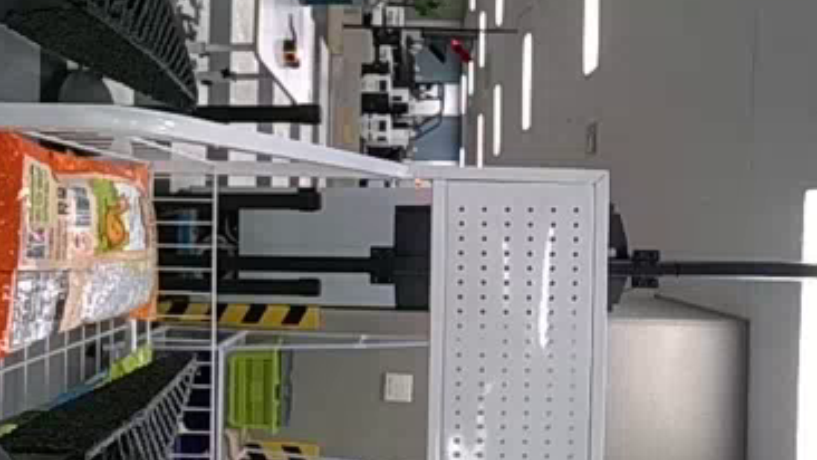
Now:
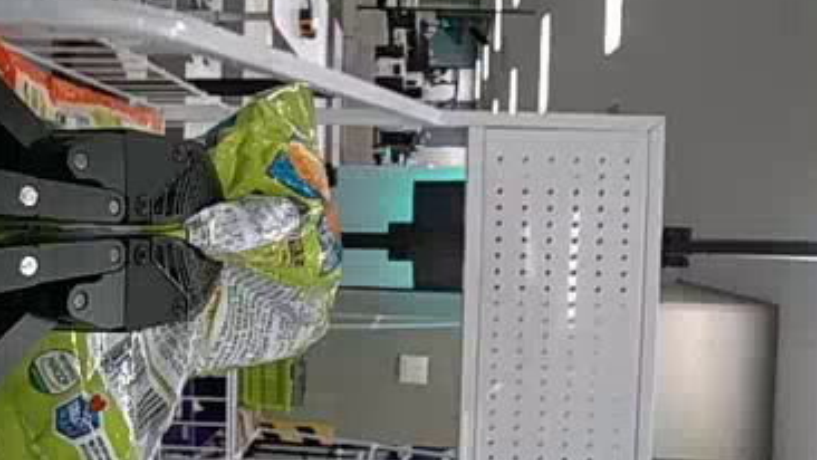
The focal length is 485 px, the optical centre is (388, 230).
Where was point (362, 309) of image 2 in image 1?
[346, 328]
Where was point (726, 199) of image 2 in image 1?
[699, 218]
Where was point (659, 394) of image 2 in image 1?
[637, 408]
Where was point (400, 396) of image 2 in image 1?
[386, 414]
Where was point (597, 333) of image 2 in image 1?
[550, 367]
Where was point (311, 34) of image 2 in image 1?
[295, 63]
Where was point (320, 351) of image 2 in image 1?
[305, 371]
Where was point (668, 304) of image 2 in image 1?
[644, 321]
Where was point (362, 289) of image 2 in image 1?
[345, 308]
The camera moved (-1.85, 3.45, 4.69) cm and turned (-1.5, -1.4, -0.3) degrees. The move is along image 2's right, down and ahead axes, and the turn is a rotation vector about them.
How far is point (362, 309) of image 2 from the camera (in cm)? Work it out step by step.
Same point in image 1: (346, 328)
Lens distortion: small
With the camera's turn undone = (346, 328) rotated by (1.5, 1.4, 0.3) degrees = (358, 314)
Shift in y = 314 − 309 = 5 px, too small to triangulate
Depth by eye ≈ 222.2 cm
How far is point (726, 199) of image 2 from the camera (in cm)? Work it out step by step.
Same point in image 1: (699, 218)
Lens distortion: small
With the camera's turn undone = (699, 218) rotated by (1.5, 1.4, 0.3) degrees = (716, 207)
Shift in x = 716 − 726 = -10 px
Pixels from centre = 716 − 388 = 328 px
Depth = (focal length × move right − pixels from centre × move ahead) / shift = (485 × (-1.85) − 328 × 4.69) / (-10) = (-897.25 − 1538.32) / (-10) = -2435.57 / (-10) = 243.6 cm
